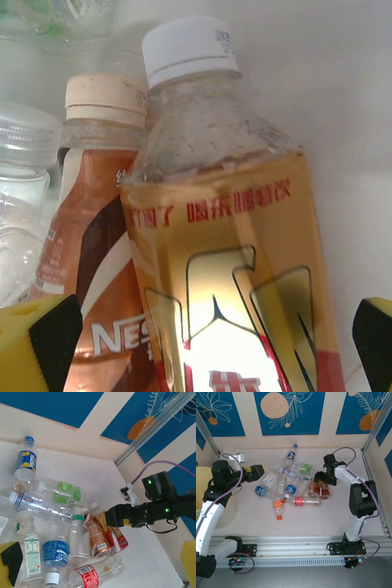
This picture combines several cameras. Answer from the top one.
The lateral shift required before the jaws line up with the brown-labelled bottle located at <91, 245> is 4.5 cm left.
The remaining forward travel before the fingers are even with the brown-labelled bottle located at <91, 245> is 2.7 cm.
